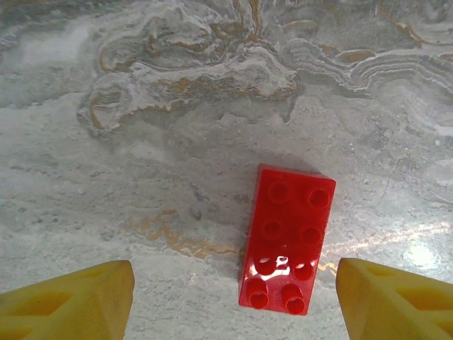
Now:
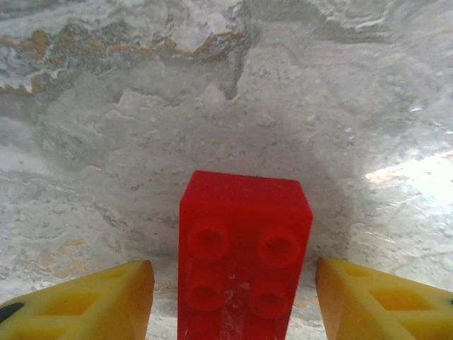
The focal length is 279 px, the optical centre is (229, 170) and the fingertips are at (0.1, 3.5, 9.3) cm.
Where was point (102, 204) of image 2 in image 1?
[195, 184]
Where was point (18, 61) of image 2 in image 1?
[167, 92]
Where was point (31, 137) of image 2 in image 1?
[161, 137]
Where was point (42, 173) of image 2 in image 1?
[161, 161]
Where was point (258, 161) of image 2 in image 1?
[299, 160]
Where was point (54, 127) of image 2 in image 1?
[177, 131]
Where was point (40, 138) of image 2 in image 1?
[166, 138]
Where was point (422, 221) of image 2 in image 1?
[397, 205]
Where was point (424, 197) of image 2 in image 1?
[397, 188]
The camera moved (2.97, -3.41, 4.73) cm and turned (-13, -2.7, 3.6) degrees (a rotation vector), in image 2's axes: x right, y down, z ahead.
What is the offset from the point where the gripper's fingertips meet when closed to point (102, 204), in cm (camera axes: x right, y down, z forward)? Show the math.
In image 1: (195, 184)
Lens distortion: small
With the camera's turn undone = (195, 184) rotated by (13, 2.7, -3.6) degrees = (207, 122)
Parallax in x = 207 - 102 = 105 px
Pixels from centre = 207 - 229 = -22 px
Depth = (focal length × move right - pixels from centre × move ahead) / parallax = (279 × 2.97 - (-22) × 4.73) / 105 = (828.63 - (-104.06)) / 105 = 932.69 / 105 = 8.9 cm
Right of the camera = (x - centre x) × depth / focal length = (102 - 229) × 8.9 / 279 = -4.1 cm
Down from the camera = (y - centre y) × depth / focal length = (204 - 170) × 8.9 / 279 = 1.1 cm
From the fingertips = (right, down, depth) - fingertips = (-4.1, 1.1, 8.9) - (0.1, 3.5, 9.3) = (-4.2, -2.4, -0.4) cm
Would the fingertips close on that exact spot? no
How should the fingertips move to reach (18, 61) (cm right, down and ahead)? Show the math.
In image 1: (167, 92)
Lens distortion: small
With the camera's turn undone = (167, 92) rotated by (13, 2.7, -3.6) degrees = (168, 23)
Parallax in x = 168 - 18 = 150 px
Pixels from centre = 168 - 229 = -61 px
Depth = (focal length × move right - pixels from centre × move ahead) / parallax = (279 × 2.97 - (-61) × 4.73) / 150 = (828.63 - (-288.53)) / 150 = 1117.16 / 150 = 7.4 cm
Right of the camera = (x - centre x) × depth / focal length = (18 - 229) × 7.4 / 279 = -5.6 cm
Down from the camera = (y - centre y) × depth / focal length = (61 - 170) × 7.4 / 279 = -2.9 cm
From the fingertips = (right, down, depth) - fingertips = (-5.6, -2.9, 7.4) - (0.1, 3.5, 9.3) = (-5.7, -6.4, -1.9) cm
Would the fingertips close on that exact spot? no
